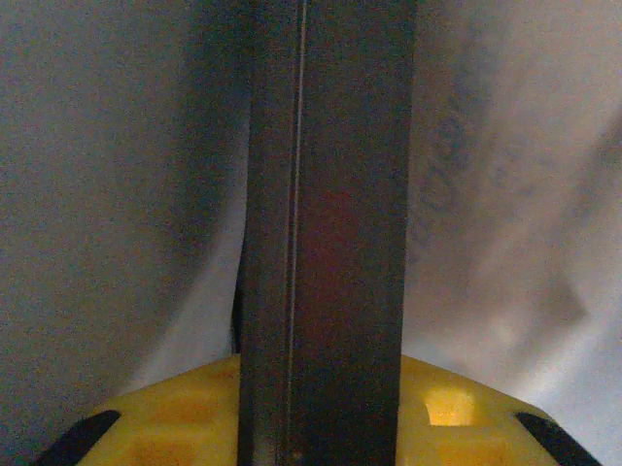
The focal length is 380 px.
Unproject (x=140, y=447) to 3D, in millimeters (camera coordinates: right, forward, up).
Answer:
(-26, 58, -33)

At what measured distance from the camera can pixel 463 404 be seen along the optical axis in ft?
0.227

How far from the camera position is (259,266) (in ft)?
0.196

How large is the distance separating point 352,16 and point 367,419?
6.3cm

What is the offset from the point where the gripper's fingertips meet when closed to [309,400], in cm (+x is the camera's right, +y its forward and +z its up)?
(-0.1, -3.5, 0.8)

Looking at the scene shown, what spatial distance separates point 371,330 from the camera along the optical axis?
0.201 ft

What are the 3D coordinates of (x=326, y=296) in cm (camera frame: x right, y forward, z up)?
(0.3, 6.0, -1.0)

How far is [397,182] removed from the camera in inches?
2.39

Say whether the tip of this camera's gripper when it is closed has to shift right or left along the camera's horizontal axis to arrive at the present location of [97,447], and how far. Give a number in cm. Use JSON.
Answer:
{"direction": "left", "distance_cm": 3.2}

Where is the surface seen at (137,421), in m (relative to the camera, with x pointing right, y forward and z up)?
(-0.027, 0.060, -0.030)

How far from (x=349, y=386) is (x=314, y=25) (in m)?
0.056

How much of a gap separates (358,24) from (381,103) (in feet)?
0.041

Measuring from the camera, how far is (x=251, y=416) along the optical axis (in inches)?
2.32

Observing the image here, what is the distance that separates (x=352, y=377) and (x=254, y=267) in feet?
0.076

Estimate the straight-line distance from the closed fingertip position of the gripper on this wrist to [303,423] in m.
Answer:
0.035

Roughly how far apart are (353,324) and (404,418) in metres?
0.018

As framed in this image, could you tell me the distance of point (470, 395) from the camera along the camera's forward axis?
6.9 centimetres

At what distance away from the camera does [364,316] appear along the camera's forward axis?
6.1 centimetres

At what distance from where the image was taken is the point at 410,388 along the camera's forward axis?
71 mm

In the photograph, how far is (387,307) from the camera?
6.2cm
